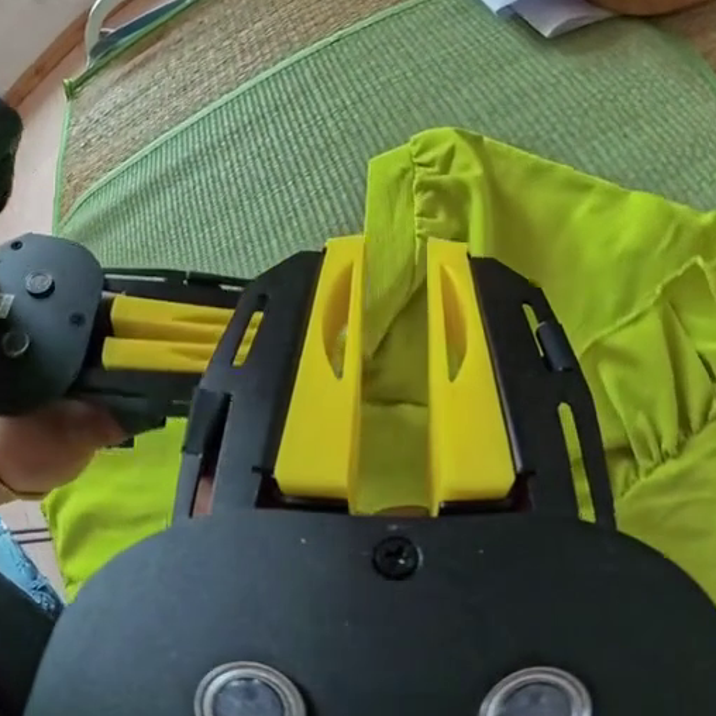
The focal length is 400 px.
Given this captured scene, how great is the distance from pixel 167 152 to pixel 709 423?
61.8cm

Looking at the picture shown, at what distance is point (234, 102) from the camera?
1.324 ft

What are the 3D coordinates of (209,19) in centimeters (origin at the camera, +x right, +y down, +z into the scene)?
(-26.3, -52.9, 45.9)

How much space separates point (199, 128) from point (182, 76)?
141mm

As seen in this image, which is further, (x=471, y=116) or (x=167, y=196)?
(x=167, y=196)

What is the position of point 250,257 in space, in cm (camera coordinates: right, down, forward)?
(-10.5, -9.3, 36.5)

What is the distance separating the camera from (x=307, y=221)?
1.136 feet

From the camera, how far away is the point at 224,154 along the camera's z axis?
0.395m

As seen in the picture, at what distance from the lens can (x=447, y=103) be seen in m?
0.310

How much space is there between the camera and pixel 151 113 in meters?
0.459

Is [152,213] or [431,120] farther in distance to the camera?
[152,213]

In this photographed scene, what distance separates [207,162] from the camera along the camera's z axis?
0.402m

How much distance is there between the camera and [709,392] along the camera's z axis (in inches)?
7.97

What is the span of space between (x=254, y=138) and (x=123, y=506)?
1.391ft

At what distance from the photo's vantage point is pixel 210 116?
0.413 meters

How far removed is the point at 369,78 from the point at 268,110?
12.5cm

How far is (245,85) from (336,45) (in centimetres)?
12.6

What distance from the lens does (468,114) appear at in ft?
0.985

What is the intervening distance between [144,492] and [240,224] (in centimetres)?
29.2

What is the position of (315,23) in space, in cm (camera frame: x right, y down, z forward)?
(-6.5, -41.9, 38.2)
